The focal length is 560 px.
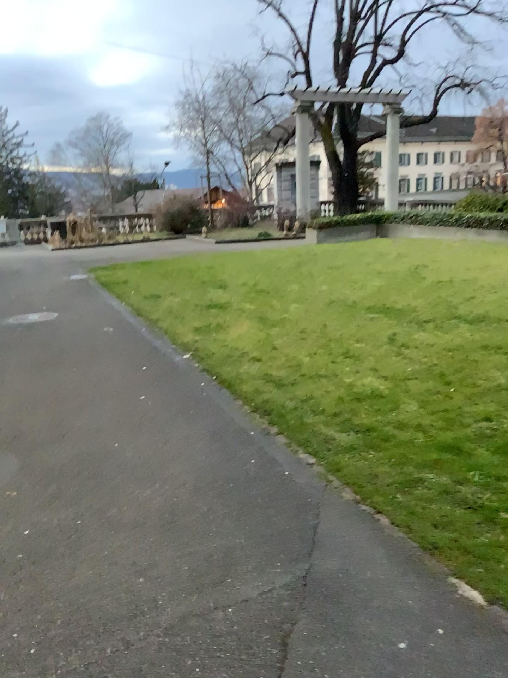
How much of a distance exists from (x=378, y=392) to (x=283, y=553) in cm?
194

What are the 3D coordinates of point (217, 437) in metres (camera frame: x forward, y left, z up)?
(3.67, 0.23, -0.69)

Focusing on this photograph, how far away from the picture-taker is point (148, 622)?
80.2 inches

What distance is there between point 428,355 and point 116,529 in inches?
123

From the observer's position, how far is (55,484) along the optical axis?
10.2 feet

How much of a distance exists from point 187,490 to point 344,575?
103 cm

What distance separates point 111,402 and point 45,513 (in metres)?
1.61

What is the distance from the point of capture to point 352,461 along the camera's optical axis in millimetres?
3197

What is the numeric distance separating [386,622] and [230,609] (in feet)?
1.84

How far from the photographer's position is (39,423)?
403cm

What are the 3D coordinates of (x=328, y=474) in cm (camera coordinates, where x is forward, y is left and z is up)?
(307, -41, -78)

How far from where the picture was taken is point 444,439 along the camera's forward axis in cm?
333

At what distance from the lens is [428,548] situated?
2.37 meters

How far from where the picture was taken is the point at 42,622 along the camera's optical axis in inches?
81.6

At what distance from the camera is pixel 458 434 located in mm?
3383

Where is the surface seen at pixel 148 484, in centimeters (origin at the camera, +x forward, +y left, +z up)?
(305, 57, -83)

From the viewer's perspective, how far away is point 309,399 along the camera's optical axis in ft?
13.5

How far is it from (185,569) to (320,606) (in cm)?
59
